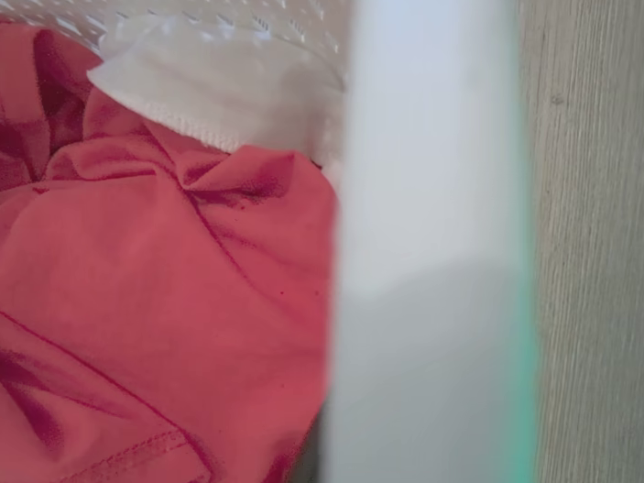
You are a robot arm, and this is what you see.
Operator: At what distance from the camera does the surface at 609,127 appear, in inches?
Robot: 9.0 in.
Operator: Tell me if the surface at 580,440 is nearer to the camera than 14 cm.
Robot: no
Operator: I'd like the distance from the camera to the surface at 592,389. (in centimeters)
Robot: 22.8 cm.
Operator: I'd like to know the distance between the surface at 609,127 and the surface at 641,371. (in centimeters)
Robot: 13.6 cm
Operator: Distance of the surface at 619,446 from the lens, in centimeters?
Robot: It's roughly 22.3 cm from the lens.
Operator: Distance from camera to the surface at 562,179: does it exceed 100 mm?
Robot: yes
